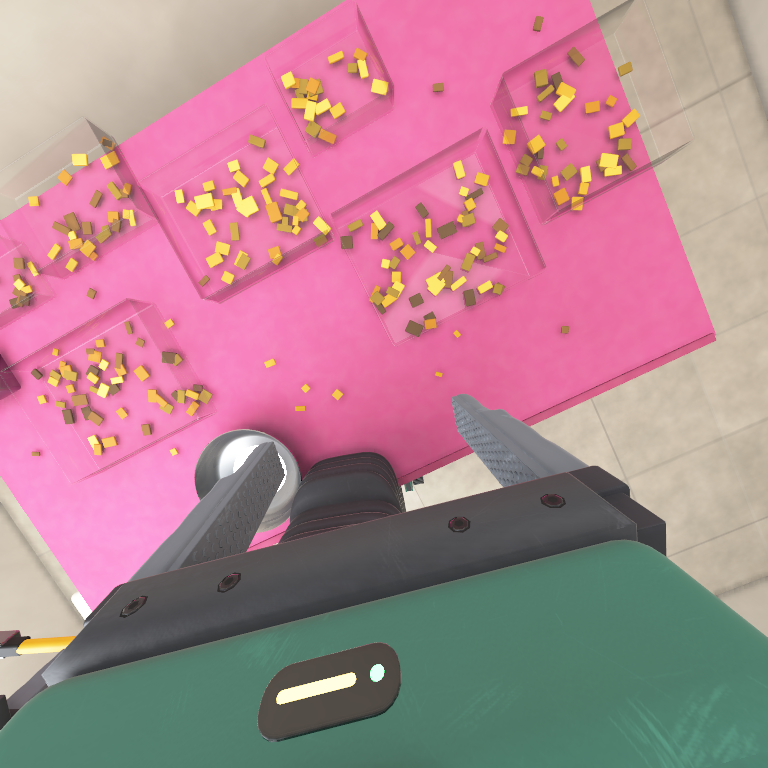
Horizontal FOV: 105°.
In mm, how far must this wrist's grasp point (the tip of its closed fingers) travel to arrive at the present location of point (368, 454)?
748

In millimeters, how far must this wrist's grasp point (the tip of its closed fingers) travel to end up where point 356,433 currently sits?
751

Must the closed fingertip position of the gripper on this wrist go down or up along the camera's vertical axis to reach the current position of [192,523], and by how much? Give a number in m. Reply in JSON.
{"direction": "down", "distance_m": 0.019}

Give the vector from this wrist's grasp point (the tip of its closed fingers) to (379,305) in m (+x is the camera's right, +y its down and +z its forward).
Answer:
(-0.003, -0.260, 0.674)

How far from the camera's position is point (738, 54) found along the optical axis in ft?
4.570

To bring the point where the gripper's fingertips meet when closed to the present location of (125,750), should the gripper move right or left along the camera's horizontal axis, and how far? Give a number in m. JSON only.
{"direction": "left", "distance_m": 0.023}

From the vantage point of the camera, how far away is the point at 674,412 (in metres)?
1.616

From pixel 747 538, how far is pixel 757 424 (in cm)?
67.3

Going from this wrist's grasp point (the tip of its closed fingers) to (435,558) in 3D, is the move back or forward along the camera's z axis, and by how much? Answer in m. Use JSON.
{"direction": "back", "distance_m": 0.126}

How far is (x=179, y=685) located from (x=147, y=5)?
1.826 m

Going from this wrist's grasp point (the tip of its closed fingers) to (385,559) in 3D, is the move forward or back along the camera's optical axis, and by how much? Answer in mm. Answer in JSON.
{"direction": "back", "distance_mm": 124}

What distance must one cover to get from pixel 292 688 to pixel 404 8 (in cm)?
125.5

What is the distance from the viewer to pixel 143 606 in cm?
6.2

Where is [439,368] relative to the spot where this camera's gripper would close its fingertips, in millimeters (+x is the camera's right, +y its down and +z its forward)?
(177, -79, 702)

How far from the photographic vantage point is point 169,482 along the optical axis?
0.964 m

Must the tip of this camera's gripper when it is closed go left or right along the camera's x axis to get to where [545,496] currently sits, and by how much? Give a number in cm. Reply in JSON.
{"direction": "right", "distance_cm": 4.6}

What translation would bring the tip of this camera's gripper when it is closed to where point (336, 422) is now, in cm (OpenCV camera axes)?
(-13.7, 8.7, 73.5)

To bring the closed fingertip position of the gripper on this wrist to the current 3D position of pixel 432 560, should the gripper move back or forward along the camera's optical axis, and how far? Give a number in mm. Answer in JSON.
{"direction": "back", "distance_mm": 127}

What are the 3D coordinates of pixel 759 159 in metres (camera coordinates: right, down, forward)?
(1.840, -1.100, 1.446)

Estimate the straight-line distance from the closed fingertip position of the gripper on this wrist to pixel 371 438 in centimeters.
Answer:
75.1
